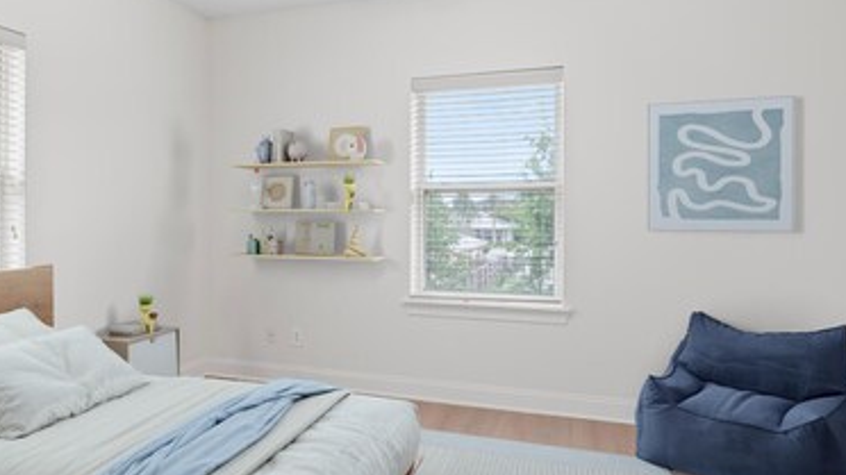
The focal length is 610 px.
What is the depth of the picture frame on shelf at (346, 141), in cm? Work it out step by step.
Edges: (327, 143), (371, 143)
True size ≈ 29.8 cm
Size in the image = 371 - 327 = 44 px
Depth = focal length · true size / size in the image = 610 · 29.8 / 44 = 413.1 cm
